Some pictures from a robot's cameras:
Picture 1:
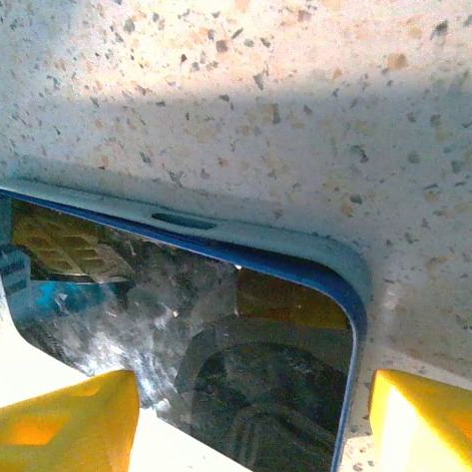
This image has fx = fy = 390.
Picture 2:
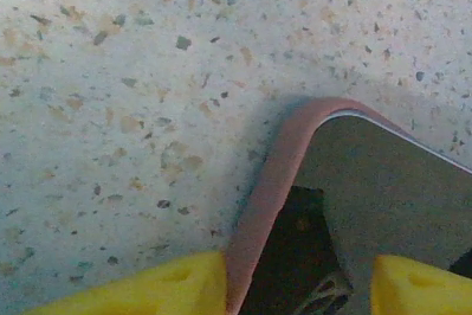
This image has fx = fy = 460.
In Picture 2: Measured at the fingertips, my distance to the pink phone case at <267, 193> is 18 millimeters.
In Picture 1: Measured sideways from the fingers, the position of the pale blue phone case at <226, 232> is 7 millimeters to the left.
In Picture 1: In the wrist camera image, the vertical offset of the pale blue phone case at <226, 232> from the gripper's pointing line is 29 millimeters up.
